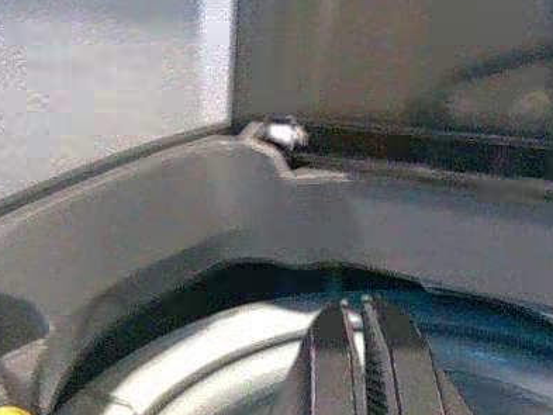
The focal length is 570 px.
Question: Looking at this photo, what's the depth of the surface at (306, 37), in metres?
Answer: Close to 0.430m.

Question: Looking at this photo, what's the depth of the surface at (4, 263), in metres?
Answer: Close to 0.278m.

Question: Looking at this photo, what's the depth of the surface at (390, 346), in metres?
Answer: Close to 0.086m.

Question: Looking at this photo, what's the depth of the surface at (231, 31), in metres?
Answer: Close to 0.455m.

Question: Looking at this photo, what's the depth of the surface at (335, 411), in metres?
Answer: Close to 0.076m.

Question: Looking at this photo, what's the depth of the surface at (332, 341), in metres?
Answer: Close to 0.091m.

